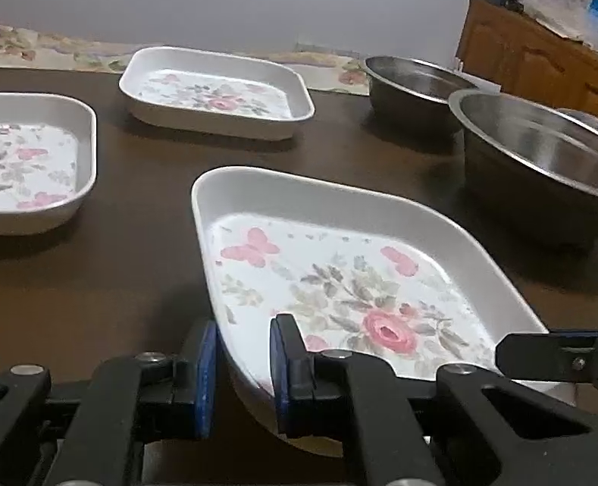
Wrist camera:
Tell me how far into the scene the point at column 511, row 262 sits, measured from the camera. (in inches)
13.6in

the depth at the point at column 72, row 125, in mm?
351mm

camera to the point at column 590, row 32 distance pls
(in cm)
174.6cm

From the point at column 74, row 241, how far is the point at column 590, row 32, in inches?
80.1in

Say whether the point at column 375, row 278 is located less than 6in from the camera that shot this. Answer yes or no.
No

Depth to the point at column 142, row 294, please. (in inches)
9.9in

